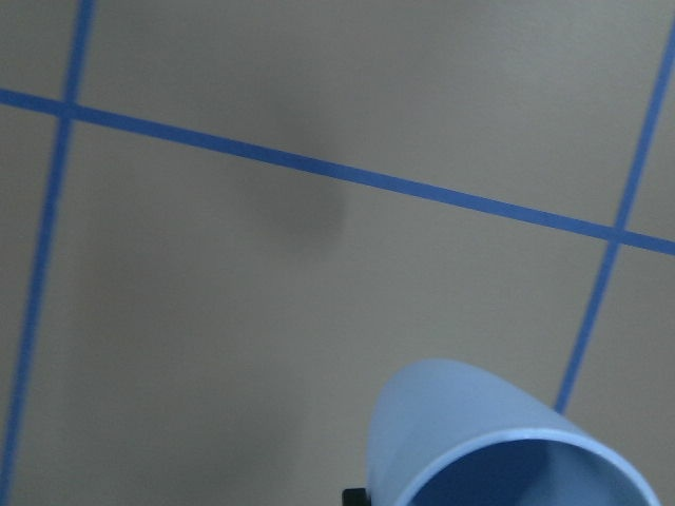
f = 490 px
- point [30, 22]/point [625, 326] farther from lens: Point [625, 326]
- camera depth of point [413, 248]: 35.7 centimetres
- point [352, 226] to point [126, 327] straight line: 17.8 centimetres
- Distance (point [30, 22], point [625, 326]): 47.4 centimetres
